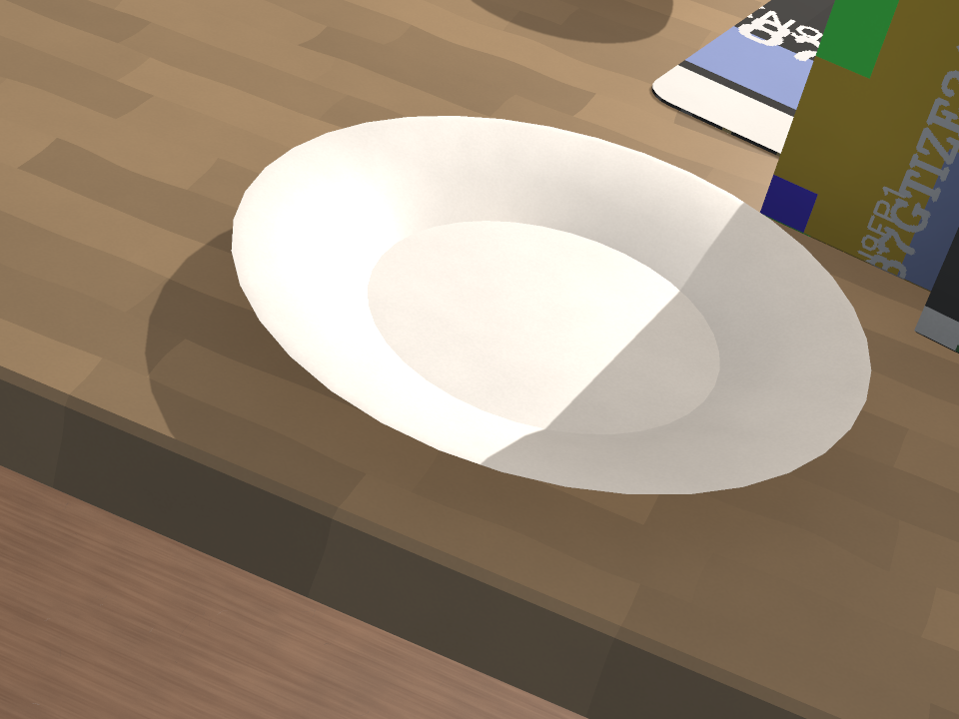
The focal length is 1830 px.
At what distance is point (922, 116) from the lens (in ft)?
1.679

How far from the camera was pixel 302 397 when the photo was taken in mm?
431

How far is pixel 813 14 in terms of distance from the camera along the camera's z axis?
68.7 centimetres

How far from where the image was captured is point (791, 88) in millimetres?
629

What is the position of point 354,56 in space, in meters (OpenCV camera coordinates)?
(-0.040, -0.096, 0.580)

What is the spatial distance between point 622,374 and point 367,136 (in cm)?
10.5

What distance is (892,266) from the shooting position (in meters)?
0.536

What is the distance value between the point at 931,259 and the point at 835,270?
27 millimetres

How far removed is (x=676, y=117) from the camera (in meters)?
0.595

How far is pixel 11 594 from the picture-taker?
4.005 ft

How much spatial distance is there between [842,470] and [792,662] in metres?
0.075

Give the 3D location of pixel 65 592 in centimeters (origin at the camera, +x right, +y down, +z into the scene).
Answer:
(-27.9, 15.7, 123.3)

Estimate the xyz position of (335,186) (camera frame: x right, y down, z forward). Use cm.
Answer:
(-3.9, -4.6, 48.8)

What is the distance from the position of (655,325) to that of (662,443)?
0.195 ft

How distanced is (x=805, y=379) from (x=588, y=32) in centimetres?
21.4

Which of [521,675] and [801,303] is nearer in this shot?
[521,675]

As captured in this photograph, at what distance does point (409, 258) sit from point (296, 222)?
3.3cm

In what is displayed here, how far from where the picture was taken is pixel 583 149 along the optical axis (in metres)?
0.530

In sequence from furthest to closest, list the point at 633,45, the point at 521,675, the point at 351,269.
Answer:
the point at 633,45, the point at 351,269, the point at 521,675

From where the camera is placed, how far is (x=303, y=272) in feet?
1.486

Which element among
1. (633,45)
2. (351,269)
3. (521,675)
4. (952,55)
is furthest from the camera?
(633,45)

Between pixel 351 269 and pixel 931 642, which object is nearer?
pixel 931 642

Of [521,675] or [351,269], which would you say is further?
[351,269]
